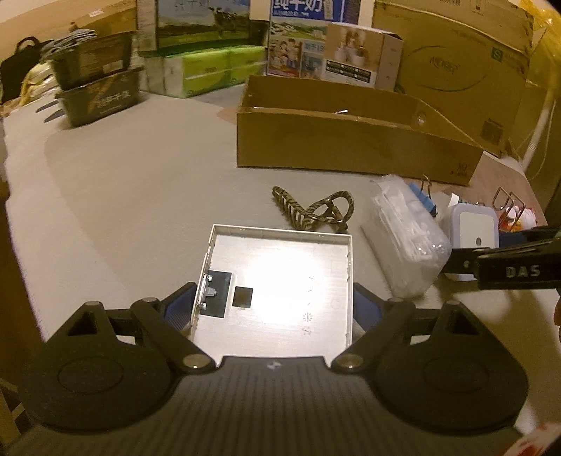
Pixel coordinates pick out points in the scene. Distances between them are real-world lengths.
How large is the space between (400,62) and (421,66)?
2.12 inches

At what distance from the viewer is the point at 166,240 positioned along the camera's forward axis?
0.20 m

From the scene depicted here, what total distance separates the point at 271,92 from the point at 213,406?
460 millimetres

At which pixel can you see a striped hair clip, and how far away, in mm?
(312, 210), 208 mm

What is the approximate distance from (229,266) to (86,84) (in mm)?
476

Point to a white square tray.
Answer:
(277,280)

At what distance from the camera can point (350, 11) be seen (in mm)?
452

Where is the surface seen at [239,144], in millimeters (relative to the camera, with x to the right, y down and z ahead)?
(-37, -82, 266)

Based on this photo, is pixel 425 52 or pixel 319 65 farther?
pixel 319 65

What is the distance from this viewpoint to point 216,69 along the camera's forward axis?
1.621 feet

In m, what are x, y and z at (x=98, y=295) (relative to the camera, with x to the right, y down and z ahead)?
(-0.129, 0.054, 0.155)

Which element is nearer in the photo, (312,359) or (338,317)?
(312,359)

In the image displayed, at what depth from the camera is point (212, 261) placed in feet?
0.49

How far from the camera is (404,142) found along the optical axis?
0.870 ft

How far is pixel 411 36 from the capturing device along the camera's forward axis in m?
0.42

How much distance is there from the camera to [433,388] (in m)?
0.04

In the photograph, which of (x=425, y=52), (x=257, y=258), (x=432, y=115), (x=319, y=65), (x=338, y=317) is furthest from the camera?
(x=319, y=65)

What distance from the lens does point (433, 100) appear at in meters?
0.48

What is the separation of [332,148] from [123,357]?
0.27 m
